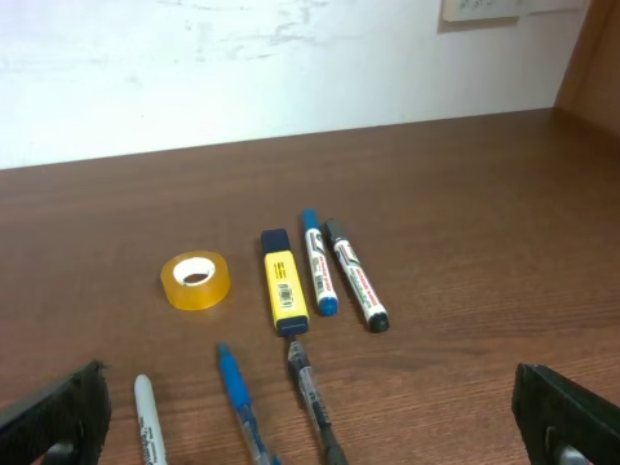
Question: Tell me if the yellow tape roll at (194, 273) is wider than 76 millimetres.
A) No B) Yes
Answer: A

